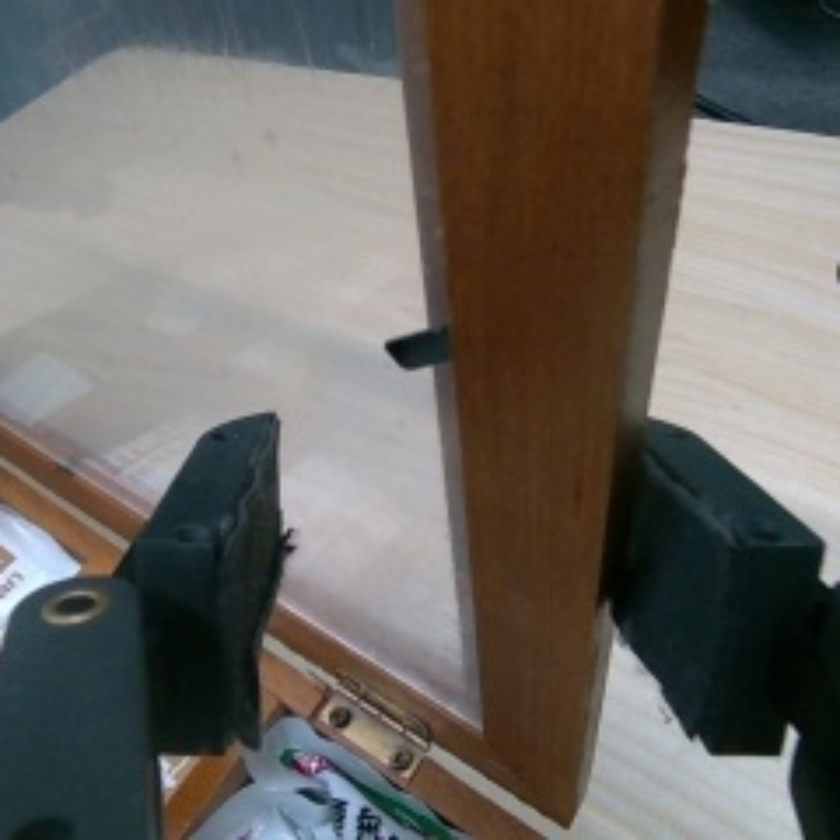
To fit around the brass hinge at <365, 722>, the fingers should spread 11 mm.
Seen from the camera, the lid lies at a depth of 79 mm.
The real-world distance between the brass hinge at <365, 722> and the lid at <169, 138> is approximately 125 mm.
